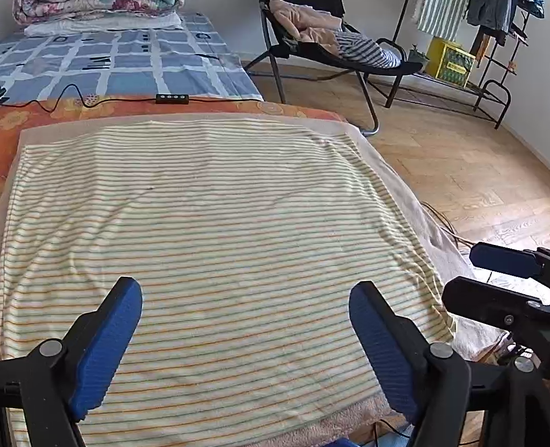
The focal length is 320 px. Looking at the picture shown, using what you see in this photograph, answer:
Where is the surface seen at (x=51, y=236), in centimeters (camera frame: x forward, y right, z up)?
(30.6, -25.5, -2.0)

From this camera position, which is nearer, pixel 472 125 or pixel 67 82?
pixel 67 82

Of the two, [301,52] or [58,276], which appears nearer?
[58,276]

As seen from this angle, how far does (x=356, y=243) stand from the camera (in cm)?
43.7

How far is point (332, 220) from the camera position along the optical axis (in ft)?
1.49

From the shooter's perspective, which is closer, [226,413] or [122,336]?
[122,336]

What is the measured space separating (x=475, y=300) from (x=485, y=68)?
114.18 inches

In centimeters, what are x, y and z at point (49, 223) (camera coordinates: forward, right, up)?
(32.0, -26.9, -0.5)

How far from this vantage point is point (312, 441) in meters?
0.25

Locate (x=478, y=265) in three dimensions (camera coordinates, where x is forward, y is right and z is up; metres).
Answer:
(0.209, 0.155, -0.034)

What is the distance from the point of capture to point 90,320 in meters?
0.08

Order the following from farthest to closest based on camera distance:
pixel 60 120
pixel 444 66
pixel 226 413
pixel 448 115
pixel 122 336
pixel 448 115, pixel 444 66, pixel 60 120, pixel 226 413, pixel 122 336

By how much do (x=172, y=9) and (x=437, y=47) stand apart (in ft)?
5.61

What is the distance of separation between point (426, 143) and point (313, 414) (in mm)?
1658

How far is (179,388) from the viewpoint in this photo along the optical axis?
25.2cm

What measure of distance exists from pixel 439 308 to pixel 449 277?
0.245 ft

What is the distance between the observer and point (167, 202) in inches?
15.43

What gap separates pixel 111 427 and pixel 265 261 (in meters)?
0.24

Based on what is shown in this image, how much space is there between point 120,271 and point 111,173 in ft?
0.52

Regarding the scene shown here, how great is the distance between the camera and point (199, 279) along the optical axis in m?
0.33

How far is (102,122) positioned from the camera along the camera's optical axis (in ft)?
1.54

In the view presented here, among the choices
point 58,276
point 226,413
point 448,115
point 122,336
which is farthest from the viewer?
point 448,115

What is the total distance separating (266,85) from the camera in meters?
1.60
